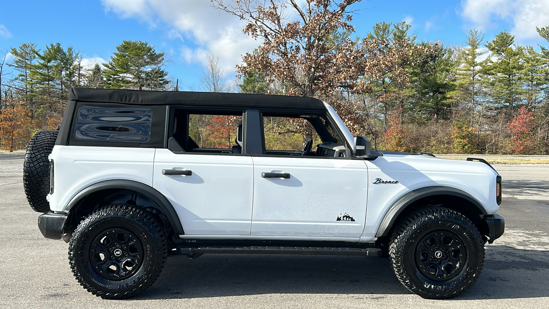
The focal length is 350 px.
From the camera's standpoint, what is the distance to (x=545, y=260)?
466 centimetres

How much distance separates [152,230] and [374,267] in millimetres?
2736

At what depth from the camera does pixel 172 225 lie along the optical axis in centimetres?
336

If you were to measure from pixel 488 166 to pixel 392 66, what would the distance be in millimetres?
6304

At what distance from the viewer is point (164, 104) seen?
3.55 m

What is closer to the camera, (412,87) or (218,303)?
(218,303)

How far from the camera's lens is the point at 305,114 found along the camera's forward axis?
383 centimetres

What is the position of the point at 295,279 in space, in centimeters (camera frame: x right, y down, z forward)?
(24, 139, 391)

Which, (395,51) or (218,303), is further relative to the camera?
(395,51)

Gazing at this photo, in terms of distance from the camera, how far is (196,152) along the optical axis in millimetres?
3598

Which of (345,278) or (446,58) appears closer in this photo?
(345,278)

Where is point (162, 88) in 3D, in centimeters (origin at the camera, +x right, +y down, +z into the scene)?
(-1397, -819, 4394)

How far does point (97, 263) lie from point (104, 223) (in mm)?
400

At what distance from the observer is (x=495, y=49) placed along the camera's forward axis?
4025 centimetres

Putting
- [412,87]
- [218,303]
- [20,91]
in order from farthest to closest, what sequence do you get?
[20,91]
[412,87]
[218,303]

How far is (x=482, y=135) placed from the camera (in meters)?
32.0

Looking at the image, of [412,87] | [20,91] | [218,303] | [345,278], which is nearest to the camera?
[218,303]

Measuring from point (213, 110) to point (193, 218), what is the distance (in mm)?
1167

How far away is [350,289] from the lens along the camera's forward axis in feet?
12.0

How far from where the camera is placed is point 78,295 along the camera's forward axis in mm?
3387

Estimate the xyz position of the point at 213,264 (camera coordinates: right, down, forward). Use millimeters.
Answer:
(-764, 1383, 4445)

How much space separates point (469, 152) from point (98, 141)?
33.6 m

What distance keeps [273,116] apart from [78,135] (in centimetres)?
201
